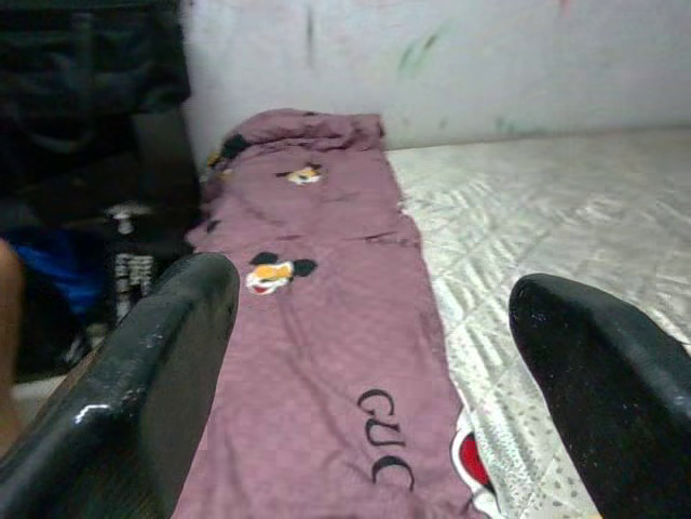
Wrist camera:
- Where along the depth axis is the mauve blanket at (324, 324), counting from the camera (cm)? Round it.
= 62
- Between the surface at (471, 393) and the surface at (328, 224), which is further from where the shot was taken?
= surface at (328, 224)
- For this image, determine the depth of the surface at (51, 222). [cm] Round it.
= 101
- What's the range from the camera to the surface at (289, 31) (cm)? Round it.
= 119
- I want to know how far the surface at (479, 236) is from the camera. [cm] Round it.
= 86
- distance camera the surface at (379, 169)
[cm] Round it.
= 113
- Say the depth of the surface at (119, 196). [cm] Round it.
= 100
